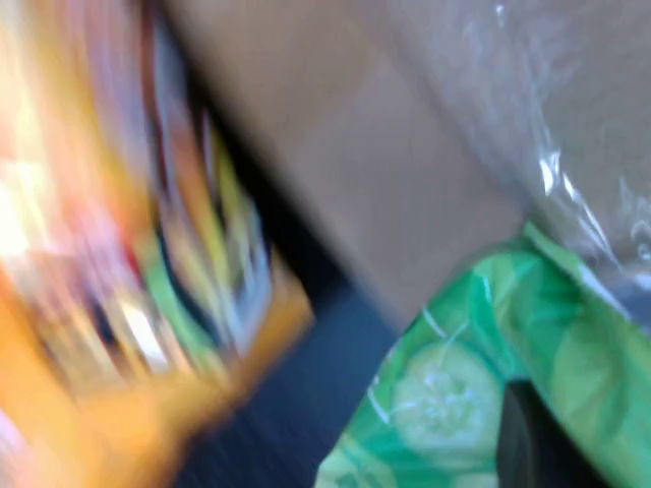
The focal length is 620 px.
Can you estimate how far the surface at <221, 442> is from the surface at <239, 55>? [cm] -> around 17.8 cm
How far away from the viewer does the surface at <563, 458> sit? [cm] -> around 8.7 cm
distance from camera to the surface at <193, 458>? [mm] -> around 291 mm
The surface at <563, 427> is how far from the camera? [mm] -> around 95 mm
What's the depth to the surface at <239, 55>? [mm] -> around 254 mm
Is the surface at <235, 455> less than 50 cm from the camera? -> yep
